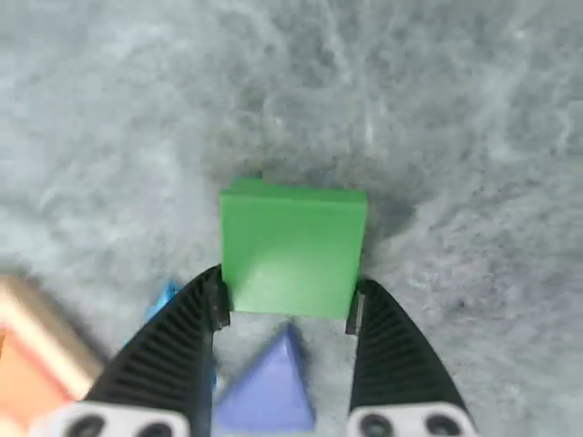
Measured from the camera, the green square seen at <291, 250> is 11.0 centimeters away.
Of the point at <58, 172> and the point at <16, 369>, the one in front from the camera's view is the point at <58, 172>.
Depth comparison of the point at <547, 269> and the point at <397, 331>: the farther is the point at <547, 269>.
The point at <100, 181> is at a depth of 12.1 centimeters.
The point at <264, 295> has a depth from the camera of 11.7 centimeters.
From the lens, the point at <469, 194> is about 11.9 centimeters away.
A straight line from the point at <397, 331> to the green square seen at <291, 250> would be 3.4 centimeters long.
